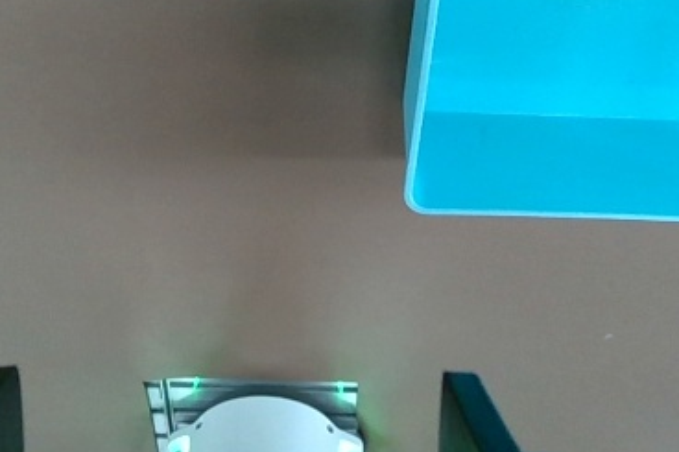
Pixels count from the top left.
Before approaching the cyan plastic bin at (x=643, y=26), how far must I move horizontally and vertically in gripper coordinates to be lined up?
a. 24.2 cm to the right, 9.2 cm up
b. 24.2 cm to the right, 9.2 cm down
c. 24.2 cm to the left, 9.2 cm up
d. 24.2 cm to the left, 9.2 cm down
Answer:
a.
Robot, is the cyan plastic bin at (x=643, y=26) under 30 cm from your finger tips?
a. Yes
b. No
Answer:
b.
